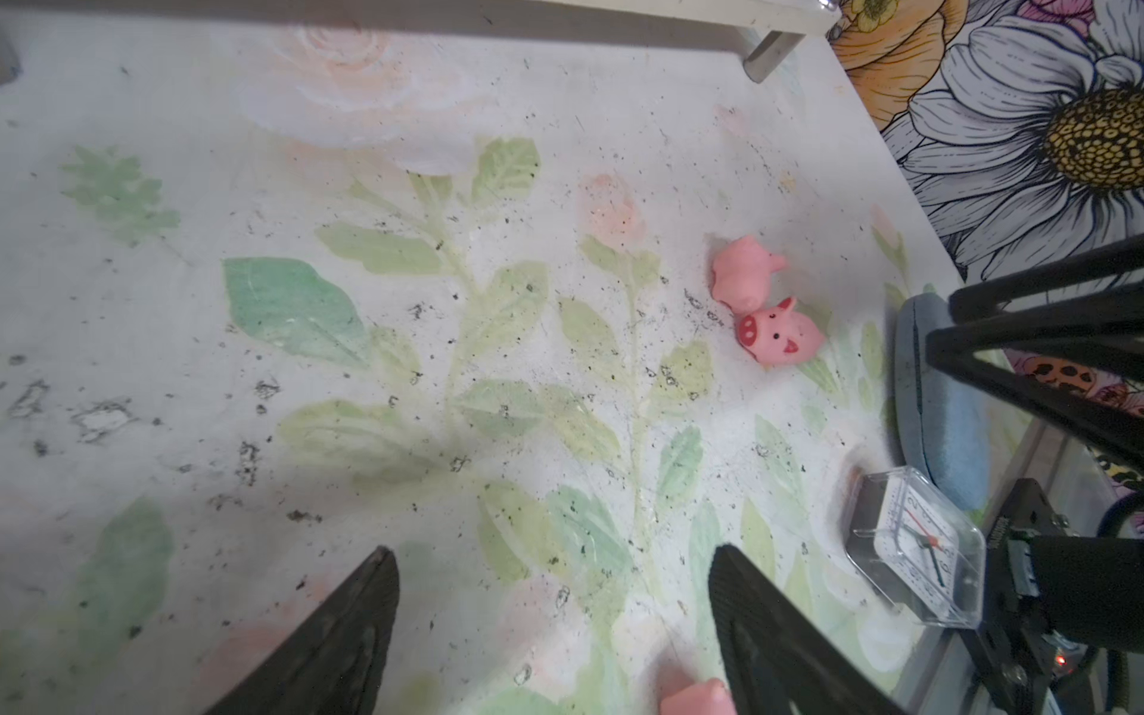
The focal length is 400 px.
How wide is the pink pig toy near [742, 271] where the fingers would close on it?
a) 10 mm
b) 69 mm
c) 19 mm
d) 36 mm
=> d)
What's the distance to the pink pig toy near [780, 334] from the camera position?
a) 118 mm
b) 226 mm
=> b)
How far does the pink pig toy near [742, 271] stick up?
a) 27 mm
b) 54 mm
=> a)
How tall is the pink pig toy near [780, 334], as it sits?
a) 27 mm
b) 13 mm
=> a)
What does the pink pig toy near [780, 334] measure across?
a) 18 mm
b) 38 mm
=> b)
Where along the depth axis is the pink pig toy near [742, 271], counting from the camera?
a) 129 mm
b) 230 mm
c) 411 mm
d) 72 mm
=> b)
